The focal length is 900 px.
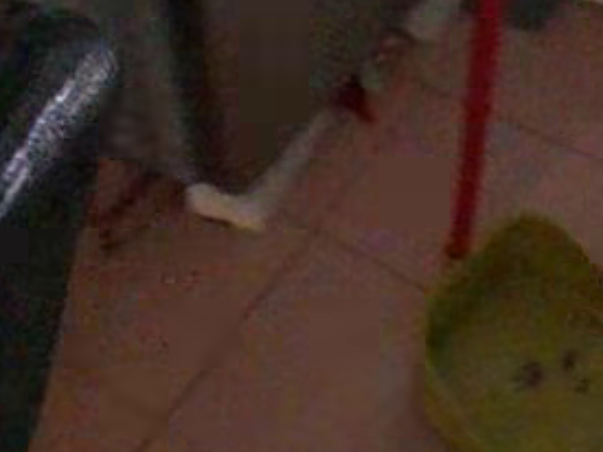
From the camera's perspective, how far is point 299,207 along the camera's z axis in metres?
1.09

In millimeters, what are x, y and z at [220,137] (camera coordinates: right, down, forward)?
(-84, -93, 912)

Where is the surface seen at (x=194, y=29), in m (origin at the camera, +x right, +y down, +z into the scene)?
(-0.100, -0.182, 0.811)

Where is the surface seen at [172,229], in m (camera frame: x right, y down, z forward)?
(-0.156, 0.002, 1.080)

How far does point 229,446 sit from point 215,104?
34.3 cm

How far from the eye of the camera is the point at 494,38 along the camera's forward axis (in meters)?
0.69

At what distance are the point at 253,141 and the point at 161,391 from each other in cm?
28.0

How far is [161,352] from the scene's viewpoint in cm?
98.6

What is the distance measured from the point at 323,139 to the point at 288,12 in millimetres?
273

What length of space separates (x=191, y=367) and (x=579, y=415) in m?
0.40

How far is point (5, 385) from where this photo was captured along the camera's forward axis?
0.247 feet

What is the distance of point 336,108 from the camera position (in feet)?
3.89

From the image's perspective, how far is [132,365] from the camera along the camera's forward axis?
3.211 ft

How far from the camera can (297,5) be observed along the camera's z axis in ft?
3.00

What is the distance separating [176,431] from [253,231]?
0.25m

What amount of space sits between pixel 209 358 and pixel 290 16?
0.38 m

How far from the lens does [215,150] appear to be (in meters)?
0.93

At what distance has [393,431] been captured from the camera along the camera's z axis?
927 mm
